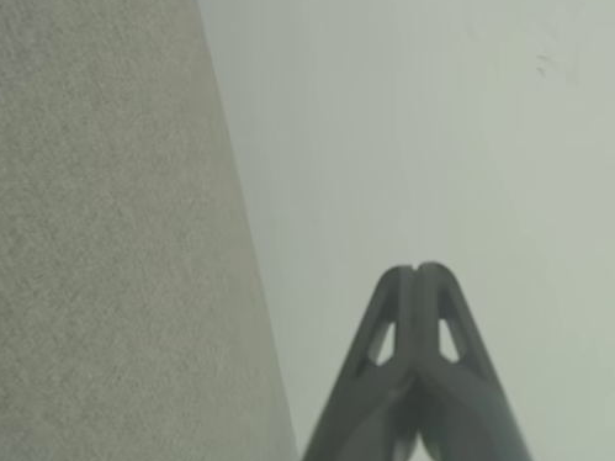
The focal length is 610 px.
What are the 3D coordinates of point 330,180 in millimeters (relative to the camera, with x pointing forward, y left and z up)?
(649, -26, 53)

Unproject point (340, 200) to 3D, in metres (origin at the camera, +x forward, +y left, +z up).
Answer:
(0.658, -0.037, 0.033)

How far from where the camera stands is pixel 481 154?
0.594m

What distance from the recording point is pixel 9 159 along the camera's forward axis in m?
0.208

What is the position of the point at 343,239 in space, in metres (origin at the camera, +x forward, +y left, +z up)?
(0.686, -0.041, -0.010)

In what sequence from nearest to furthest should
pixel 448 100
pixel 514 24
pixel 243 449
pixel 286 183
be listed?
pixel 243 449 → pixel 514 24 → pixel 448 100 → pixel 286 183

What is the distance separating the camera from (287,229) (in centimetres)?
69.3

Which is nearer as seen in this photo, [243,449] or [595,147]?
[243,449]

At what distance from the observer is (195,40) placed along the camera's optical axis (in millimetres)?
337

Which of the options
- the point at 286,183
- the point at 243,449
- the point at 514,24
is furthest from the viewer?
the point at 286,183

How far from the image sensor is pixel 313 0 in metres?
0.553

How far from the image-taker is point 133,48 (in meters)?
0.278

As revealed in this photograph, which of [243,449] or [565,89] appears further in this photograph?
[565,89]

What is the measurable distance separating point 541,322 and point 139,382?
0.537 meters

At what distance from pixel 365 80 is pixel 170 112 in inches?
12.24

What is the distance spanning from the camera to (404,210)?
0.648 metres

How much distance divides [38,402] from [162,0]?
18.5cm

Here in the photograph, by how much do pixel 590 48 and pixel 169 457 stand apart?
18.71 inches

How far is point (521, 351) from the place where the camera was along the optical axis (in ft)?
2.338

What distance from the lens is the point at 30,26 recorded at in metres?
0.216

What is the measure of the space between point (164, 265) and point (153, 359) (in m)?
0.043

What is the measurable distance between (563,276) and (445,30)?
0.307m

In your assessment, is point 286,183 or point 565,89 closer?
point 565,89
